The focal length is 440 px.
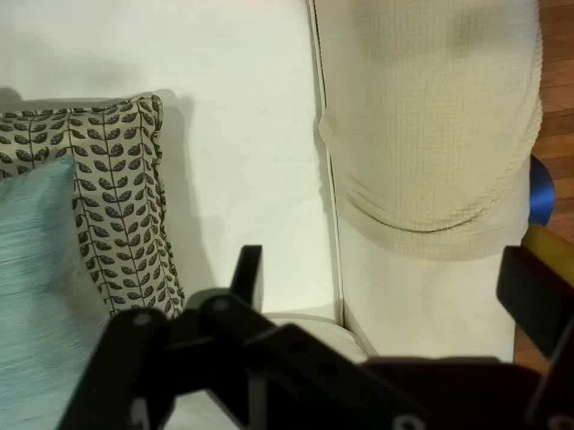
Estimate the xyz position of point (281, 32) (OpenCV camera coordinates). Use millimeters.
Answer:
(-7, -262, 631)

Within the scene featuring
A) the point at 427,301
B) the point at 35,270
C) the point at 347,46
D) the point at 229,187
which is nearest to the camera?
the point at 35,270

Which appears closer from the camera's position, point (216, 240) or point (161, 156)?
point (161, 156)

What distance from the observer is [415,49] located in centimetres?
48.0

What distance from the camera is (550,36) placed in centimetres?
113.0

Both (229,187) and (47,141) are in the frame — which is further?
(229,187)

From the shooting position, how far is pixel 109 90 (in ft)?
2.091

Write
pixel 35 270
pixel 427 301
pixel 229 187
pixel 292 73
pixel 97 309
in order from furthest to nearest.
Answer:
pixel 229 187
pixel 292 73
pixel 427 301
pixel 97 309
pixel 35 270

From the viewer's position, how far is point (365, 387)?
7.7 centimetres

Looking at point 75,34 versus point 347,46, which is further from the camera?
point 75,34

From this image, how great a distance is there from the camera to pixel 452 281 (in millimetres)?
576

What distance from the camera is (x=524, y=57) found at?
1.562 feet

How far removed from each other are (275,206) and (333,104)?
19.5 centimetres

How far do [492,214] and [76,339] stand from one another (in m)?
0.503

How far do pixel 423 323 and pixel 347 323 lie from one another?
0.234m

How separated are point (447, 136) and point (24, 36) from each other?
0.571 metres

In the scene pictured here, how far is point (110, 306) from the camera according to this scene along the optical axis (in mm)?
614

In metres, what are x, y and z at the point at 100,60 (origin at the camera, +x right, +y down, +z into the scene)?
(-0.260, -0.217, 0.621)

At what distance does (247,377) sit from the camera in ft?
0.320

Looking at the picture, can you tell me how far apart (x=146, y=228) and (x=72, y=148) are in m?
0.141

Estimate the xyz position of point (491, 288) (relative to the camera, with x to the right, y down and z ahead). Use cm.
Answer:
(27.4, 9.9, 58.1)

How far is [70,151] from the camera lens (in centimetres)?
55.6

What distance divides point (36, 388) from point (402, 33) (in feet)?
1.801
